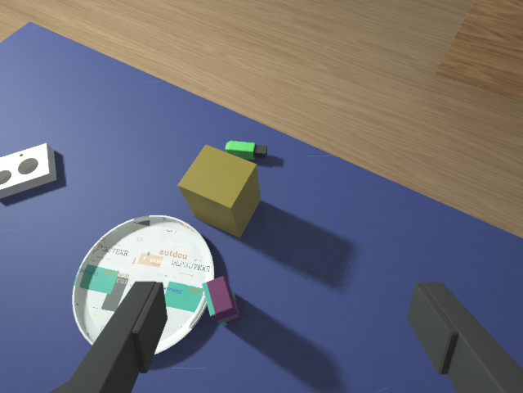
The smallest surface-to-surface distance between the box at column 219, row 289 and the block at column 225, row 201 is 2.6 in.
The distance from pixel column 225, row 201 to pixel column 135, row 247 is 5.9 in.
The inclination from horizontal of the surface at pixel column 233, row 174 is 0°.
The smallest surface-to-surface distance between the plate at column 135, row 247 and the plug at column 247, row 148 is 4.5 in.
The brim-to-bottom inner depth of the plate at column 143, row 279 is 0.4 in.
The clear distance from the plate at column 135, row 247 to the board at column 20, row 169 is 5.1 in.
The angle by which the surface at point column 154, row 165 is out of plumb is 90°.
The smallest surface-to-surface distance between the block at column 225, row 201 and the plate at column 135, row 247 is 0.6 in.
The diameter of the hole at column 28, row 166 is 1.1 in.
